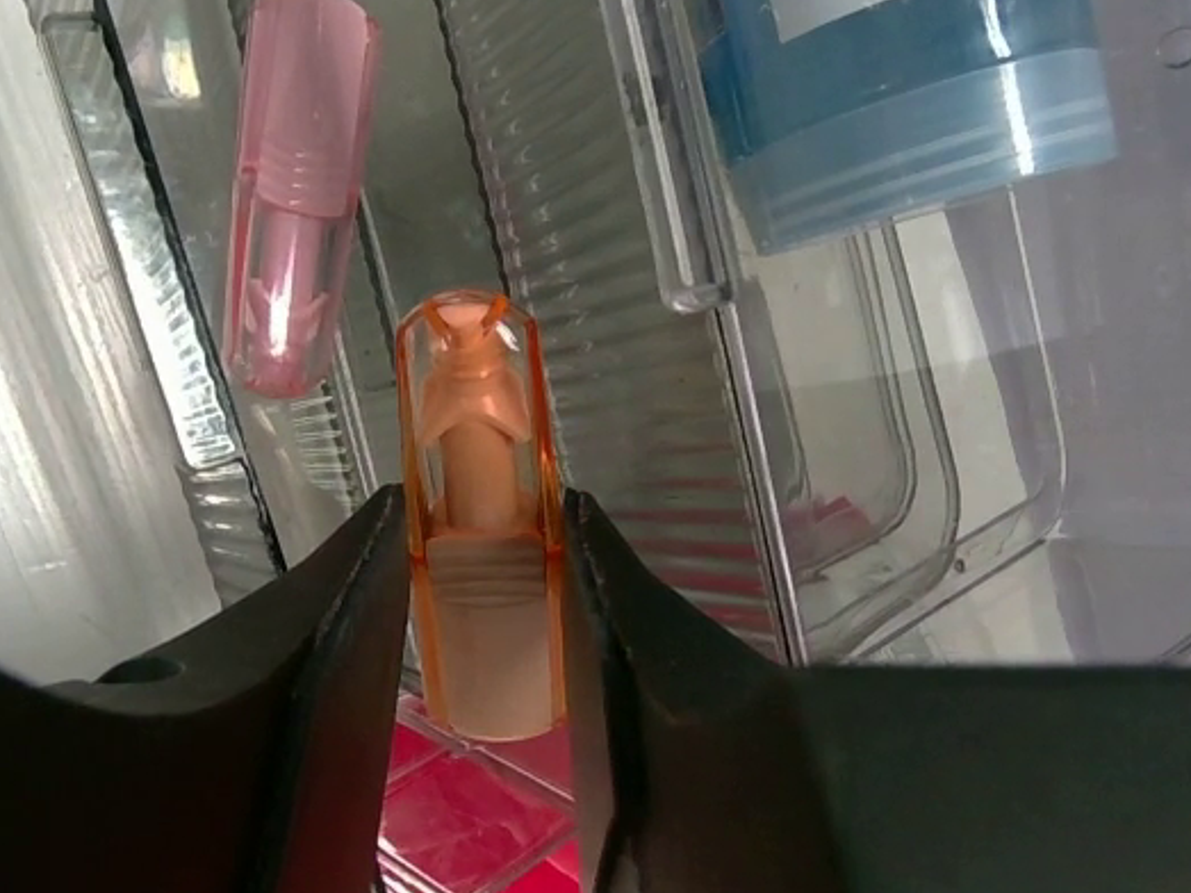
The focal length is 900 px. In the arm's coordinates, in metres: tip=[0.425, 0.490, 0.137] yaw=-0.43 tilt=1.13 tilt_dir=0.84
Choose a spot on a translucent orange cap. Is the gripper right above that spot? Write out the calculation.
Translucent orange cap: at (474, 513)
Where the gripper would land: (486, 511)
Gap right in the picture ≈ -0.009 m
Gap up in the picture ≈ -0.001 m
Picture right, in the arm's axes = (cos(yaw), sin(yaw)) = (cos(-0.43), sin(-0.43)) = (0.909, -0.417)
Picture up, in the arm's axes = (-sin(yaw), cos(yaw)) = (0.417, 0.909)
Move = gap right × picture right + gap up × picture up = -0.009 × (0.909, -0.417) + (-0.001) × (0.417, 0.909) = (-0.009, 0.003) m
Goal = tip + move = (0.425, 0.490) + (-0.009, 0.003) = (0.416, 0.493) m
Distance to move = √((-0.009)² + 0.003²) = 0.009 m
Lined up (within 0.02 m)? 0.009 < 0.02, so yes
